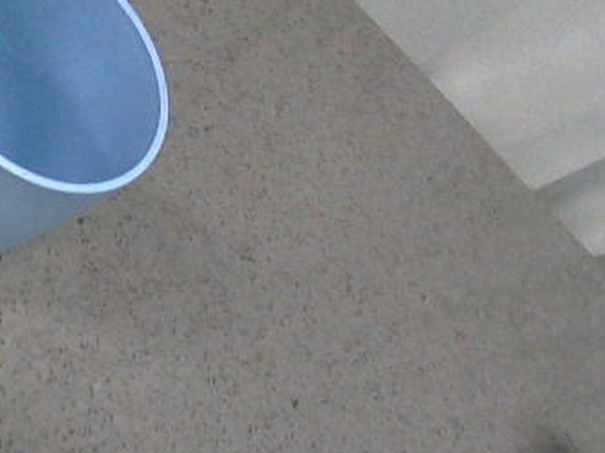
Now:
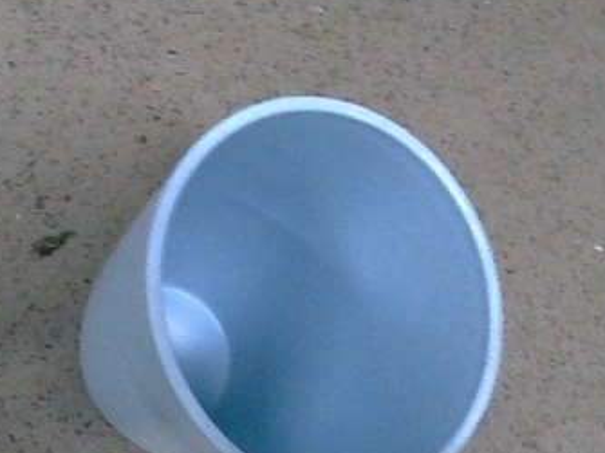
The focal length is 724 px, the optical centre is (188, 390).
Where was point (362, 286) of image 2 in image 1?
[75, 90]
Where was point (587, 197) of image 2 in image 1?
[257, 74]
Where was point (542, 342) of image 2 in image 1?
[241, 182]
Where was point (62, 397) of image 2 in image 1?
out of view
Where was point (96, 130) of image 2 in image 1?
out of view
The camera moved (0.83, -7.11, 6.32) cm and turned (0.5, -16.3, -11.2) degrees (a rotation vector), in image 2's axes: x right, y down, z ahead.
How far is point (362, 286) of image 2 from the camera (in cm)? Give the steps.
Same point in image 1: (75, 90)
Lens distortion: small
Without the rotation = (75, 90) rotated by (-0.5, 16.3, 11.2) degrees = (341, 99)
Shift in y = 99 − 286 = -187 px
Pixels from centre = 99 − 390 = -291 px
Depth = (focal length × move down − pixels from centre × move ahead) ÷ shift = (724 × (-7.11) − (-291) × 6.32) ÷ (-187) = (-5147.64 − (-1839.12)) ÷ (-187) = -3308.52 ÷ (-187) = 17.7 cm
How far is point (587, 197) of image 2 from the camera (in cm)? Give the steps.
Same point in image 1: (257, 74)
Lens distortion: small
Without the rotation = (257, 74) rotated by (-0.5, 16.3, 11.2) degrees = (542, 97)
Shift in y = 97 − 197 = -100 px
Pixels from centre = 97 − 390 = -293 px
Depth = (focal length × move down − pixels from centre × move ahead) ÷ shift = (724 × (-7.11) − (-293) × 6.32) ÷ (-100) = (-5147.64 − (-1851.76)) ÷ (-100) = -3295.88 ÷ (-100) = 33.0 cm
